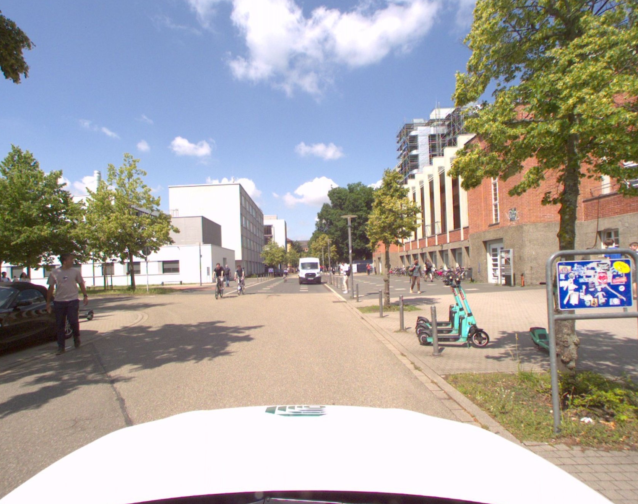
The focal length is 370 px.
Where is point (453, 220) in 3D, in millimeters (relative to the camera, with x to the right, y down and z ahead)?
(11679, -2700, 33833)

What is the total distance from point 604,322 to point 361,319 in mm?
5308

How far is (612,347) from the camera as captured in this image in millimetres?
6273

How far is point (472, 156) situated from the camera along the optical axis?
4851mm

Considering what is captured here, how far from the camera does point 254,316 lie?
36.4ft

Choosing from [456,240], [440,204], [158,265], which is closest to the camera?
[456,240]

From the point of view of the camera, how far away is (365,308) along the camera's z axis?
13027mm

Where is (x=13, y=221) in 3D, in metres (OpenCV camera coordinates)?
(-18.61, -1.78, 21.17)

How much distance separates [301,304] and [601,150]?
11620mm

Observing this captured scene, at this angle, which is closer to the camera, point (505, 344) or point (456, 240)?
point (505, 344)

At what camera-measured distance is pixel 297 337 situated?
789 centimetres

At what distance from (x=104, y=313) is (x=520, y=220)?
63.2 ft

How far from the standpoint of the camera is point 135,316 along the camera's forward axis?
11.1m

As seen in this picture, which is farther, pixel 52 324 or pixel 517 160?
pixel 52 324

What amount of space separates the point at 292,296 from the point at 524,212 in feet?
39.7

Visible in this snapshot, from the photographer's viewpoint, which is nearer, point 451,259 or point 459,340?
point 459,340

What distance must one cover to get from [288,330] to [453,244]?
89.8 feet

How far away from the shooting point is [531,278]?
19.2 m

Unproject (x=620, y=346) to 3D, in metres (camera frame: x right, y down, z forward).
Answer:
(4.78, 1.50, 6.28)

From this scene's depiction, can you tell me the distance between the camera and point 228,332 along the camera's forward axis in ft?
27.7

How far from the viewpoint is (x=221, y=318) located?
10.8 meters

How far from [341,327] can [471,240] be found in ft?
60.3

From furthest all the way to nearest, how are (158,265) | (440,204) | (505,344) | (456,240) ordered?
(158,265) > (440,204) > (456,240) > (505,344)
